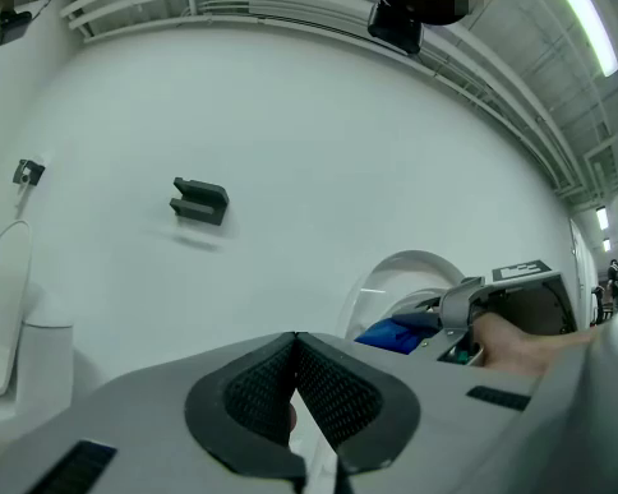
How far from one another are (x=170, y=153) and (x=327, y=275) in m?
0.796

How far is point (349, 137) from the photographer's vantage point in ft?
2.702

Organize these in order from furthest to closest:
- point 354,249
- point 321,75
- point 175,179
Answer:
1. point 321,75
2. point 354,249
3. point 175,179

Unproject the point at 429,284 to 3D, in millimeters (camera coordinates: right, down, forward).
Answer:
(283, 88, 413)

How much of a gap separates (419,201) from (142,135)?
132.5cm

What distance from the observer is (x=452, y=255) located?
2.637 feet

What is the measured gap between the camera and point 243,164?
26.84 inches

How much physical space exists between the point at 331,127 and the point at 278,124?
24.9cm

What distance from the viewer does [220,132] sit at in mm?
695

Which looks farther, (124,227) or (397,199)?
(397,199)

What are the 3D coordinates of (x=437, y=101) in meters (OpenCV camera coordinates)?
(1.049, -1.140, 1.156)

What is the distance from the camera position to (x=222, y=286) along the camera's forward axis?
0.573m

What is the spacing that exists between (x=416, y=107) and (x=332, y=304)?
1370 mm

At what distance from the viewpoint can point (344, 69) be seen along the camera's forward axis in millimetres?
988

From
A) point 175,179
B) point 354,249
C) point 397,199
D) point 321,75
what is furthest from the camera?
point 321,75

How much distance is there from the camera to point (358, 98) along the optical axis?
3.021ft

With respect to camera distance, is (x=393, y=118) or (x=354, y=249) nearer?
(x=354, y=249)

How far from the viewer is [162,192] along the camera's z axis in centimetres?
59.3

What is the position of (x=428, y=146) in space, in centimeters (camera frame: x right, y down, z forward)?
(70.4, -57.7, 95.0)

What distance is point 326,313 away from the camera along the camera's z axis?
2.037ft

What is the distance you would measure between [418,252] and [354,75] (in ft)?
4.167

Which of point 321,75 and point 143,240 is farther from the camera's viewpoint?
point 321,75

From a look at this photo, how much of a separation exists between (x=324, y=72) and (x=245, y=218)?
108.7cm
